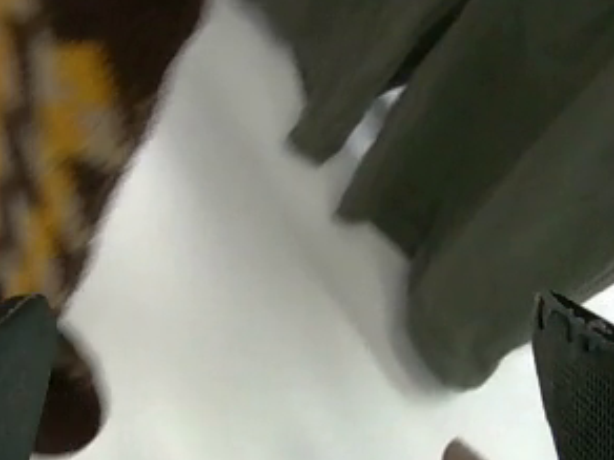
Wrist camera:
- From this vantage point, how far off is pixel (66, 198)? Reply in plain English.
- The camera is 7.4 inches from pixel (66, 198).
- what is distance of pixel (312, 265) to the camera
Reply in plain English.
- That's 23.6 inches.
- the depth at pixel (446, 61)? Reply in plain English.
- Approximately 20.5 inches.
